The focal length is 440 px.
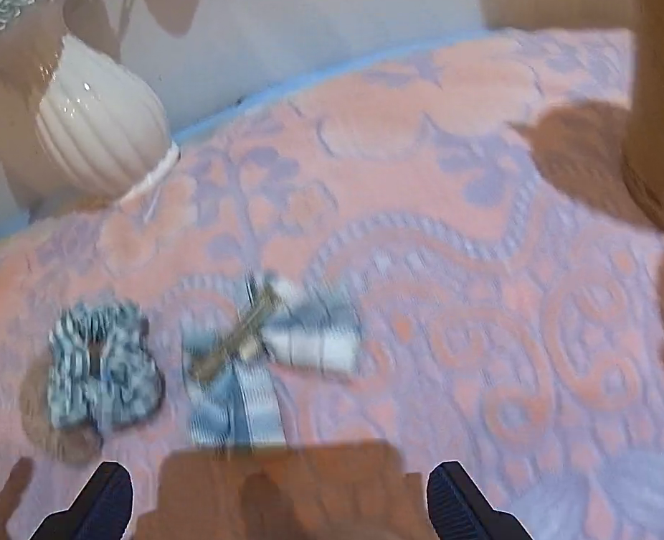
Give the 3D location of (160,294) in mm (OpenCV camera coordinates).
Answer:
(-93, 12, 228)

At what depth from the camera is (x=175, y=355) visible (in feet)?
0.652

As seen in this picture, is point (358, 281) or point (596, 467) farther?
point (358, 281)

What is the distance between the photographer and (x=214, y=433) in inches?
6.08

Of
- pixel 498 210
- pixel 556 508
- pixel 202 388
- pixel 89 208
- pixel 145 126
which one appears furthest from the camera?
pixel 89 208

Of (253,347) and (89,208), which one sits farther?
(89,208)

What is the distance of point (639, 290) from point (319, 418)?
0.139m

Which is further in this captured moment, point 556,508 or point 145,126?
point 145,126

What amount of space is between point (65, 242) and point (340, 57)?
269 mm

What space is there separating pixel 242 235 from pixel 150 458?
0.123 metres

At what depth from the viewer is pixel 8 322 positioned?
273 millimetres

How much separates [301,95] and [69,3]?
0.209 meters

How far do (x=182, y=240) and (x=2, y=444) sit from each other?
17.4 centimetres

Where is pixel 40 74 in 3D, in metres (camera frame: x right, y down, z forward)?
(-0.184, -0.141, 0.228)

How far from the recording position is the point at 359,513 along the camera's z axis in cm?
13.2

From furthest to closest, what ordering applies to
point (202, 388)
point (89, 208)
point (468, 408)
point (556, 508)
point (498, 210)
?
point (89, 208) > point (498, 210) > point (202, 388) > point (468, 408) > point (556, 508)

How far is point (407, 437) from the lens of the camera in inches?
5.69

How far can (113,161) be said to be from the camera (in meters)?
0.274

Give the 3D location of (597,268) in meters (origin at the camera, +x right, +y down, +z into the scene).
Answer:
(0.109, -0.005, 0.158)

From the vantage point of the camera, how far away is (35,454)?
0.619ft

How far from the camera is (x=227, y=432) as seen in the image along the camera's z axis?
154 mm

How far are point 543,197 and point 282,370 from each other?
0.141 metres

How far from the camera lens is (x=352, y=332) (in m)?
0.170
